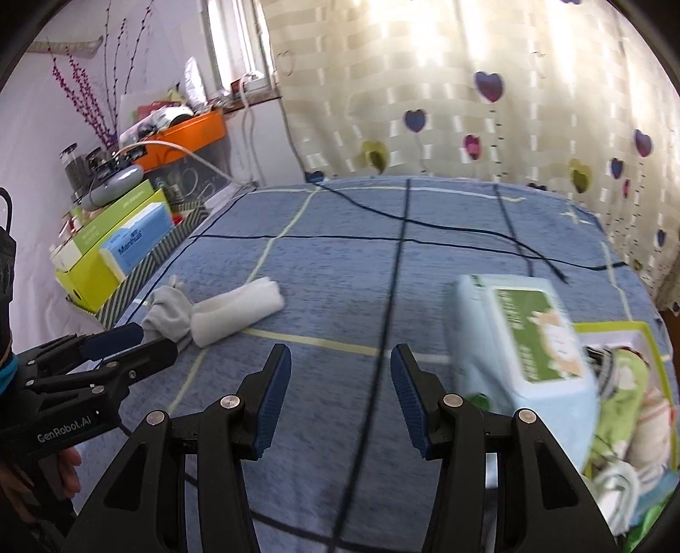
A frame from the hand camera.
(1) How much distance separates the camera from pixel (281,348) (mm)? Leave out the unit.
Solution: 112
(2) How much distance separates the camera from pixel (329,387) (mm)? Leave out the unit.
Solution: 194
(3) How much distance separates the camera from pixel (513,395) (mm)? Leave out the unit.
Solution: 104
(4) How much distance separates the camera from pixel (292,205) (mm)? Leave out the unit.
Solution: 435
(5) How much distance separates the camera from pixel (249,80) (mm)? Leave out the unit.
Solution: 470
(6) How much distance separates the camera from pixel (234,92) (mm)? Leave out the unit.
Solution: 480
